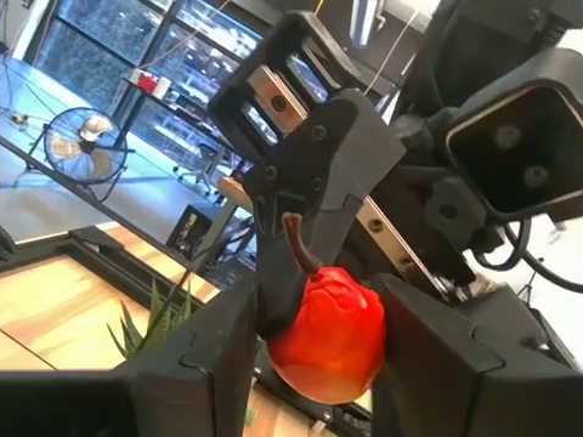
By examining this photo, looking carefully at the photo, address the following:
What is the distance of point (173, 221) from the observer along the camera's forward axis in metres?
3.164

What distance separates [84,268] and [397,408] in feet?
1.756

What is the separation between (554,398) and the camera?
4.4 centimetres

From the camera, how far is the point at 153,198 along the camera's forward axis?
3.356 meters

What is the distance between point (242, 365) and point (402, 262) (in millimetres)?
101

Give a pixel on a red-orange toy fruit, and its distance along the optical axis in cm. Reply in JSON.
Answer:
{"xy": [328, 344], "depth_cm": 8.4}

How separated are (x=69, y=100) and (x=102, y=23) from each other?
940 millimetres

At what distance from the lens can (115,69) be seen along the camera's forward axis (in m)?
4.354

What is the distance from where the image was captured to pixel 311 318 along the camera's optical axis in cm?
8.6

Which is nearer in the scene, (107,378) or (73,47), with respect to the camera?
(107,378)

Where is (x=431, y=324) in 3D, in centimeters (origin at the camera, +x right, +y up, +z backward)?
(2.6, -2.0, -7.4)

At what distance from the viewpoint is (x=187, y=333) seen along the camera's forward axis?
69 millimetres

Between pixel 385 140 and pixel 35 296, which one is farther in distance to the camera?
pixel 35 296

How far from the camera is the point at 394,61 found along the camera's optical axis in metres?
4.107

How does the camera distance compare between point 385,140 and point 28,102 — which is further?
point 28,102

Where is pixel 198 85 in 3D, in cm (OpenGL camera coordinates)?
(-102.8, 147.0, -433.7)

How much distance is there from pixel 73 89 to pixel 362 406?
4.896 meters

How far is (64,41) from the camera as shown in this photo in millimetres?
4376
